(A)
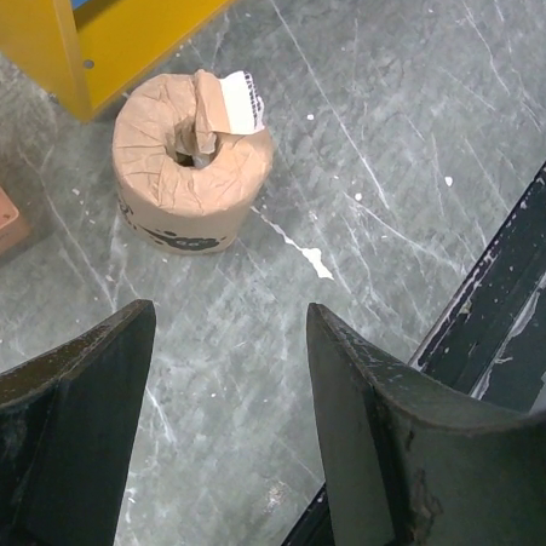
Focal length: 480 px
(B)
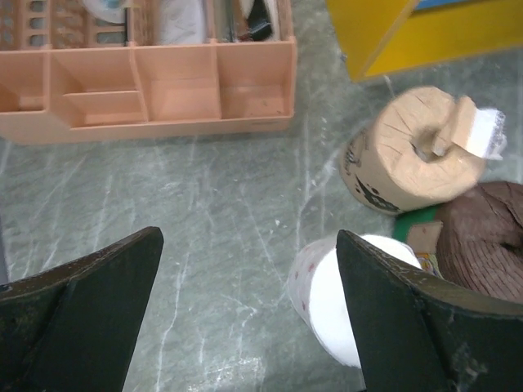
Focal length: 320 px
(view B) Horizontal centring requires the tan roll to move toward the left.
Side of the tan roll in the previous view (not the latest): left.
